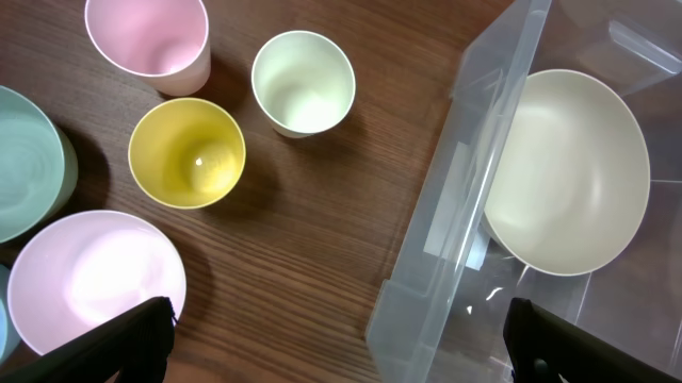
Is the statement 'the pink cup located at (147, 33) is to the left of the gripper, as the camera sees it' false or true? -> true
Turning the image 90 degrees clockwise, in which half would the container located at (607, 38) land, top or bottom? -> bottom
